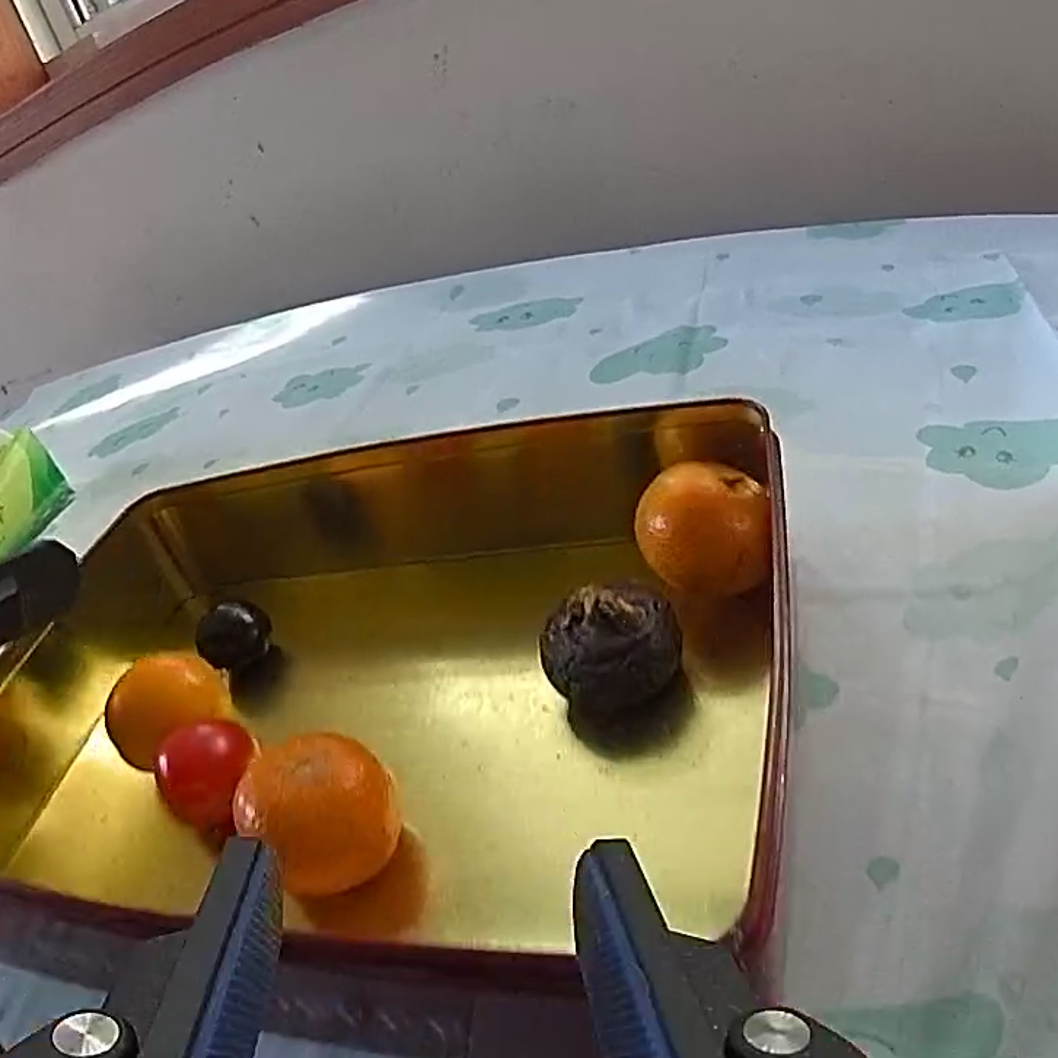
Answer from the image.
(1) If the column index for the red tomato at <196, 771> were accidentally copied from the small dark round fruit at <609, 646>, would it be too small or too large, with columns numbered left to right?
Solution: too large
(2) Say someone nudges the red tomato at <196, 771> straight away from the middle of the picture. Would it slide left or right?
Solution: left
(3) With a gradient filter shading the upper part of the frame, which of the smaller orange fruit at <698, 515> or the red tomato at <196, 771> receives heavier shading?
Solution: the smaller orange fruit
(4) Rotate the picture 90 degrees clockwise: which edge, bottom or top, is the smaller orange fruit at <698, 515> now closer to?
Solution: bottom
